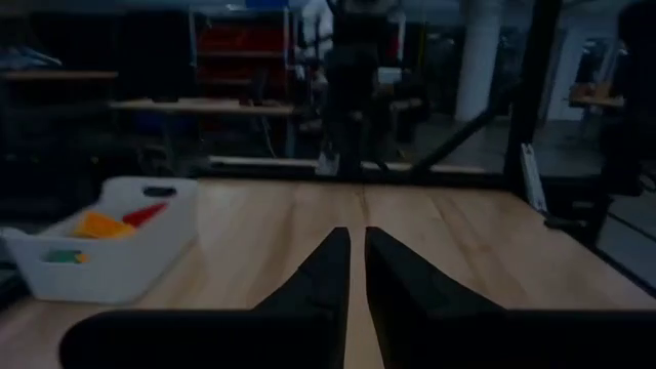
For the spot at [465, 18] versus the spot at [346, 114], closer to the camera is the spot at [346, 114].
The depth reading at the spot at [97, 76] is 327.5 cm.
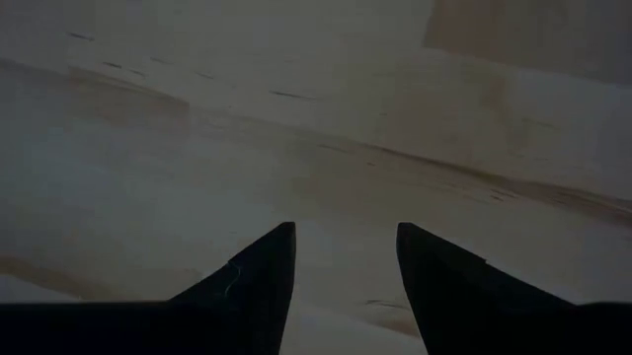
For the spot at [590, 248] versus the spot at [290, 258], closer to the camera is the spot at [290, 258].
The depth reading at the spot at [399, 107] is 14.6 cm.
